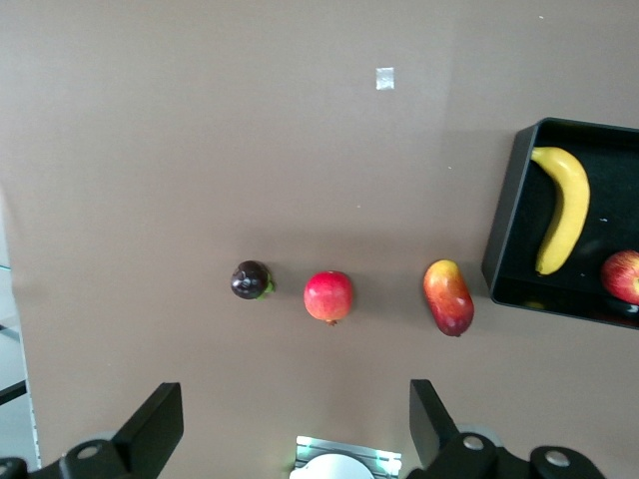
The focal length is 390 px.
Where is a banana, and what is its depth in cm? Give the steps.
Pixel: (564, 205)
Endpoints: (559, 148), (563, 264)
Size in pixels = sqrt((563 - 559)^2 + (264 - 148)^2) = 116 px
Actual size: about 16.3 cm
Distance from the camera = focal length * actual size / size in pixels = 390 * 16.3 / 116 = 54.8 cm
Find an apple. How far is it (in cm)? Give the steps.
Pixel: (621, 275)
Endpoints: (620, 251), (620, 299)
Size in pixels = 299 - 251 = 48 px
Actual size: about 6.7 cm
Distance from the camera = focal length * actual size / size in pixels = 390 * 6.7 / 48 = 54.4 cm
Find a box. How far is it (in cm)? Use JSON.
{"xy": [504, 236], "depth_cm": 51.6}
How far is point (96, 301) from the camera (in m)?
0.729
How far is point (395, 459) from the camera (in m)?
0.714
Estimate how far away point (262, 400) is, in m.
0.727
